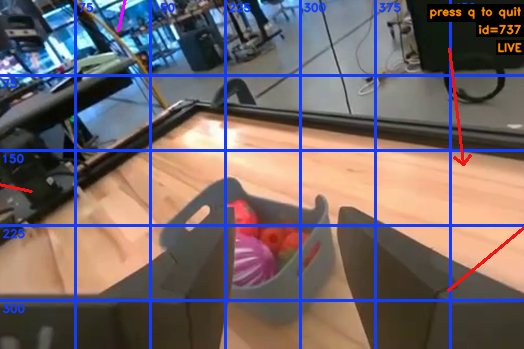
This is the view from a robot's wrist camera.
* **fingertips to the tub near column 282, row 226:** 222 mm
